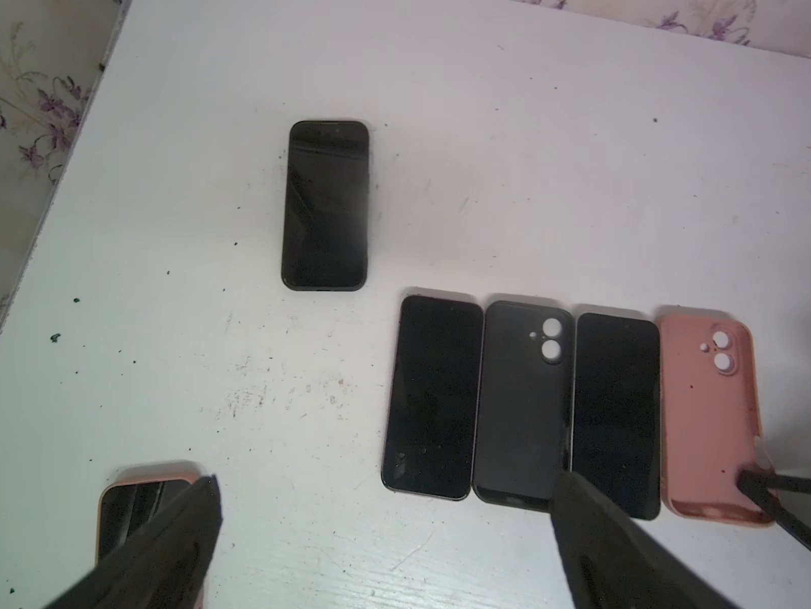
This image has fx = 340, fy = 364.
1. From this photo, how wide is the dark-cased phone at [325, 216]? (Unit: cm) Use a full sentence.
The estimated width of the dark-cased phone at [325, 216] is 7.3 centimeters.
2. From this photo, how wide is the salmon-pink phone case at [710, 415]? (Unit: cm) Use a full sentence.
The estimated width of the salmon-pink phone case at [710, 415] is 8.2 centimeters.
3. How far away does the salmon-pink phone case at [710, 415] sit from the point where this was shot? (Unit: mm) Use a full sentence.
The depth of the salmon-pink phone case at [710, 415] is 284 millimeters.
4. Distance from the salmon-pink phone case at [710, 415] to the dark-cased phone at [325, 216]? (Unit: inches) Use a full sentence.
The segment joining the dark-cased phone at [325, 216] and the salmon-pink phone case at [710, 415] has a length of 14.2 inches.
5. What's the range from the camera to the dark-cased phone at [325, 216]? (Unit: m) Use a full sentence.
The dark-cased phone at [325, 216] sits 0.305 meters from the camera.
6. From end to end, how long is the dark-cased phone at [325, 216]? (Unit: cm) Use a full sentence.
Judging from the image, the dark-cased phone at [325, 216] is about 14.9 centimeters long.
